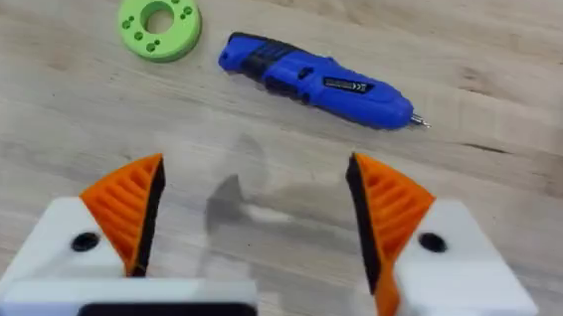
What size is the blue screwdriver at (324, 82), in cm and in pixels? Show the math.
Actual size ≈ 22.8 cm
Opposite edges: (225, 47), (423, 118)
Size in the image = √((423 - 225)² + (118 - 47)²) = 210 px
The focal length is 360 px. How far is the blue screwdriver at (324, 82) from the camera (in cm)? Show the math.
Depth = focal length · actual size / size in the image = 360 · 22.8 / 210 = 39.1 cm
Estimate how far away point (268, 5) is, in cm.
42.1
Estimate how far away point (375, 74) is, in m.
0.408
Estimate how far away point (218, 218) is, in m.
0.392
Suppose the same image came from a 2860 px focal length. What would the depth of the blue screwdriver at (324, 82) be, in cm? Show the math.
Depth = focal length · actual size / size in the image = 2860 · 22.8 / 210 = 310.5 cm
